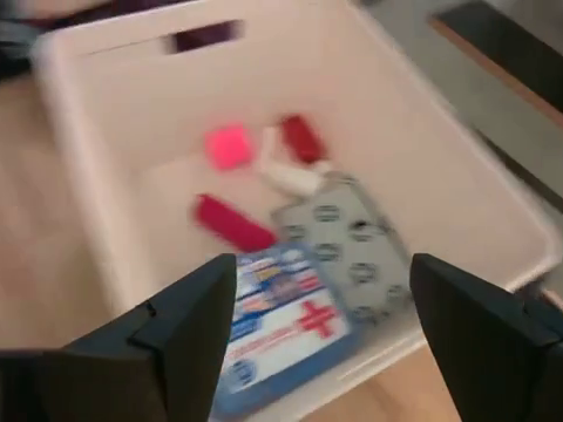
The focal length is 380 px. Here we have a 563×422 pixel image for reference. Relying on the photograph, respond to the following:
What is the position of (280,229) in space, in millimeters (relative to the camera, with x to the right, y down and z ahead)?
(0, 22, 468)

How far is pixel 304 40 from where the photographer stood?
44.8 cm

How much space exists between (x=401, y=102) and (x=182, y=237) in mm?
292

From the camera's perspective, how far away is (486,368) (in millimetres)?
72

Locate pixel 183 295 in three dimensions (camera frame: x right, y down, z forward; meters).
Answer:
(-0.020, 0.017, 0.078)

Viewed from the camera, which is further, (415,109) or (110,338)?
(415,109)

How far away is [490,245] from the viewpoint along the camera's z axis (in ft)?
1.05

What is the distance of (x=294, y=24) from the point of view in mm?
428

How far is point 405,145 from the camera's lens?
382 mm

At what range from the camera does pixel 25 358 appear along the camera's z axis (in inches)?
1.40

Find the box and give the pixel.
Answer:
[280,311]

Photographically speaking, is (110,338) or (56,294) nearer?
(110,338)

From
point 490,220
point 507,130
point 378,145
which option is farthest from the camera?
point 507,130

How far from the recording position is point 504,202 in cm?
30.0

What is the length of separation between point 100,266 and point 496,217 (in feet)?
1.38

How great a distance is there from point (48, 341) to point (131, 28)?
1.090ft

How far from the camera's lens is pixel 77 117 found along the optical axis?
12.27 inches

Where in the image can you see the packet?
[352,253]

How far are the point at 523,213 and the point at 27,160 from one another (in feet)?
1.86
